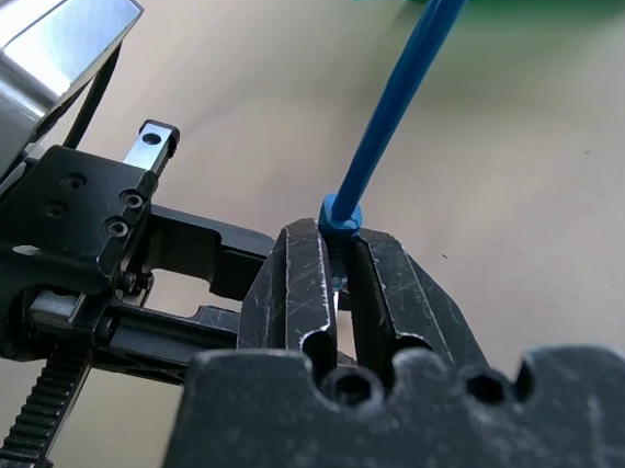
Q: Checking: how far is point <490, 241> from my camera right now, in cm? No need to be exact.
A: The camera is 13 cm from point <490, 241>.
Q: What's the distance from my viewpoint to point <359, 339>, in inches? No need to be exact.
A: About 3 in from the camera.
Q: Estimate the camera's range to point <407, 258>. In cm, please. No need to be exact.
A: It's about 8 cm away.
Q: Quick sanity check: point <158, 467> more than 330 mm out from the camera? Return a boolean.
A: False
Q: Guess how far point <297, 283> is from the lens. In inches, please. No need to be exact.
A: Roughly 3 in from the viewpoint.
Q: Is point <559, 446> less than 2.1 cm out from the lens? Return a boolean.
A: False
